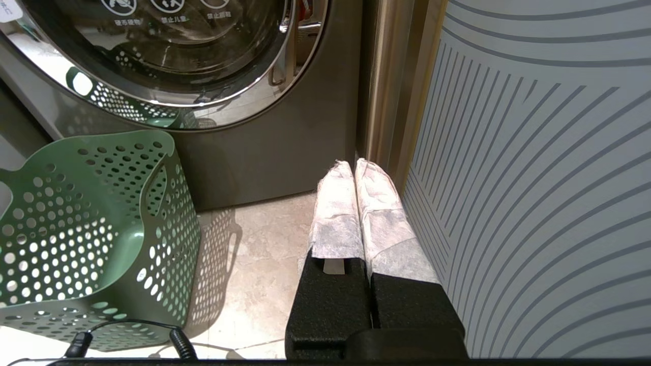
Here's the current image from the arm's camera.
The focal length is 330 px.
point (x=95, y=42) observed depth ... 55.6 cm.
green perforated laundry basket in view ... Yes.
point (x=322, y=41) distance from lens ... 63.5 cm.
